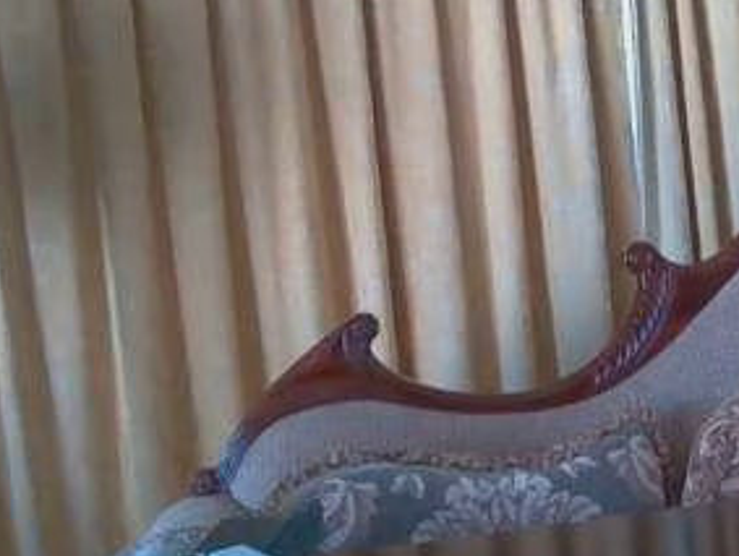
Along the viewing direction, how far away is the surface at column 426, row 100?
2.493 meters
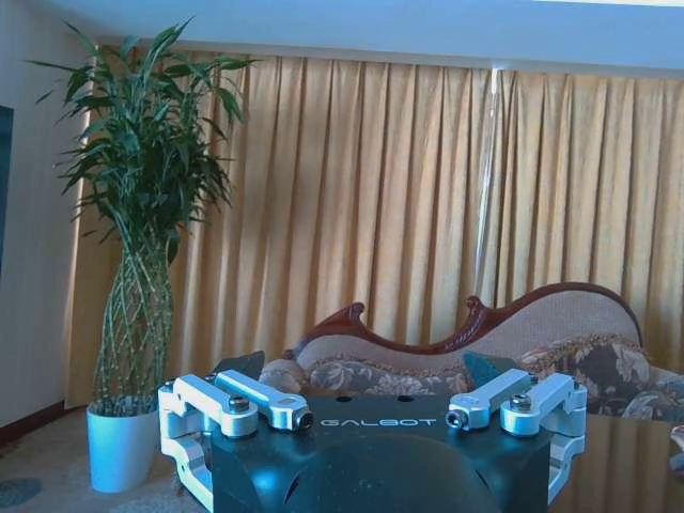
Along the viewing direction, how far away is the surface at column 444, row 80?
2.598 meters
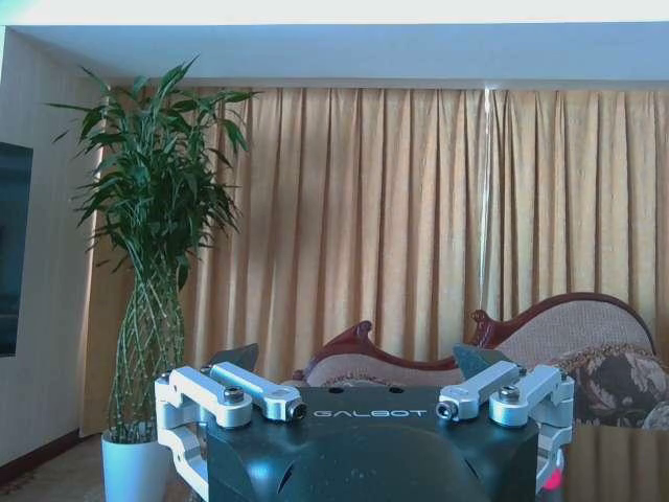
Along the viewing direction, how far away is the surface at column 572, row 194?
2.578 meters
